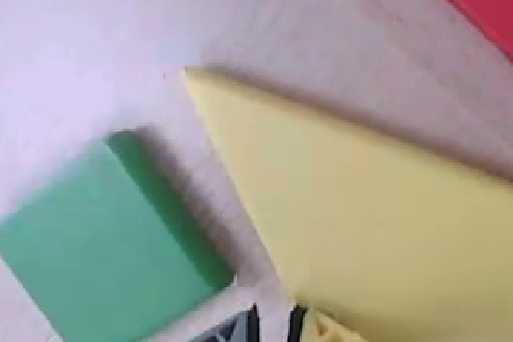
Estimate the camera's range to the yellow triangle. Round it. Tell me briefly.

It's 5 inches away.

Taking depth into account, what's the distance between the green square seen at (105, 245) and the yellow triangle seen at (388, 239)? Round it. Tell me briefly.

Looks like 2 inches.

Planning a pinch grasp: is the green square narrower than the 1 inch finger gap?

Nope

